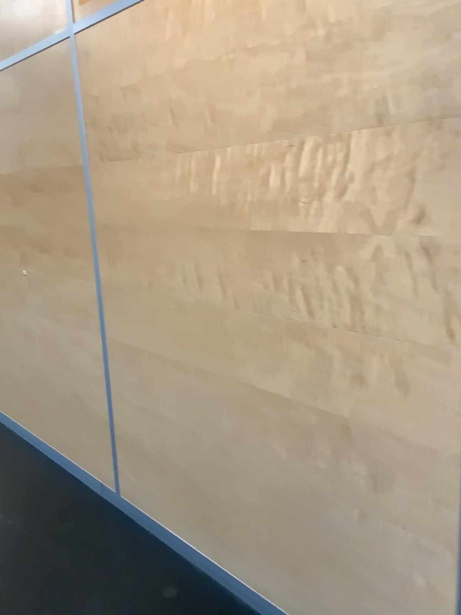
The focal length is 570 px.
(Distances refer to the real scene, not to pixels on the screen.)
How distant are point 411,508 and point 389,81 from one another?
1.02 metres

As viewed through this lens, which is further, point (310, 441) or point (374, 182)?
point (310, 441)

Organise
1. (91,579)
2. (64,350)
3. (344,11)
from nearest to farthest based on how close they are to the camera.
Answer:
(344,11) < (91,579) < (64,350)

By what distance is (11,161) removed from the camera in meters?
2.90

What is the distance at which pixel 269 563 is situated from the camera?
6.21ft

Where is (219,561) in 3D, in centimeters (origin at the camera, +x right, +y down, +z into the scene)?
(-4, 94, 212)

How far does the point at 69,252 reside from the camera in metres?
2.58

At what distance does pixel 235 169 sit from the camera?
167cm

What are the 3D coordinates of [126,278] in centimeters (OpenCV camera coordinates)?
(-42, -11, 225)

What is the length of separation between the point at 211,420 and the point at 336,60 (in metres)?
1.22

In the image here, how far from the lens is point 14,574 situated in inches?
86.5

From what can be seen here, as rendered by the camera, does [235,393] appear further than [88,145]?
No

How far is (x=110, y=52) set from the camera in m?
2.04

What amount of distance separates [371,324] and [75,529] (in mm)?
1738

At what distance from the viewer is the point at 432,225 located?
1.24 m

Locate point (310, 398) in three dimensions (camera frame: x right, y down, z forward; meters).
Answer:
(0.22, 0.26, 1.61)

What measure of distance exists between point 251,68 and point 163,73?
42 cm

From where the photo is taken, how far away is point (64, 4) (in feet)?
7.32

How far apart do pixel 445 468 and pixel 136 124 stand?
4.85ft

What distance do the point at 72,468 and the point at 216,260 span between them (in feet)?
5.62

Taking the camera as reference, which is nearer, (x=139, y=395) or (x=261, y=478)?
(x=261, y=478)

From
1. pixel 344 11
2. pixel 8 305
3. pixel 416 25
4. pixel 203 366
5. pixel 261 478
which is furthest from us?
pixel 8 305

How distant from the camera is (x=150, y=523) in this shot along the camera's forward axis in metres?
2.44
